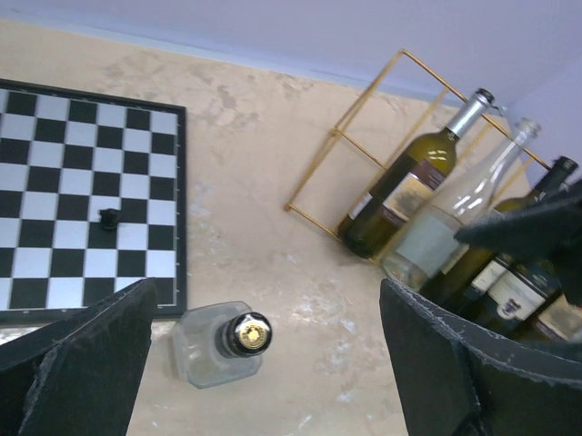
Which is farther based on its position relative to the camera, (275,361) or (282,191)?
(282,191)

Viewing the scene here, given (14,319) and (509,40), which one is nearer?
(14,319)

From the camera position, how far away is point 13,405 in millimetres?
64

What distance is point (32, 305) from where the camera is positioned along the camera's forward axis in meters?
0.429

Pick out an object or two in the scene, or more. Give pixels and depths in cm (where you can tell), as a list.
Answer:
- wine bottle (406,195): 55.5 cm
- clear empty bottle (452,226)
- gold wire wine rack (311,170)

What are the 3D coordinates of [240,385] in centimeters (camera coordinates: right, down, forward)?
(-6.6, 21.8, 50.3)

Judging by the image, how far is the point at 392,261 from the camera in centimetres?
62.5

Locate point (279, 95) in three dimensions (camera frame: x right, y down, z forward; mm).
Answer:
(-21, -220, 703)

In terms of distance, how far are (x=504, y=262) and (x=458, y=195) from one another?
0.399 ft

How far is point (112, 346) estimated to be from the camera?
0.104 metres

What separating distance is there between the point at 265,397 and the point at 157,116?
0.423 meters

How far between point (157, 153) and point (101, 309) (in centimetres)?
47.9

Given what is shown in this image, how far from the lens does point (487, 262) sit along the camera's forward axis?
580mm

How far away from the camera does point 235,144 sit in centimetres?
63.1

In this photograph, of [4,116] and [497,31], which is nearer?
[4,116]

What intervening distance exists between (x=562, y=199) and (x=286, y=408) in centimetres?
41.9

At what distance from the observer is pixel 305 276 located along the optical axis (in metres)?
0.596

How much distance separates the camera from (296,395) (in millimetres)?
527
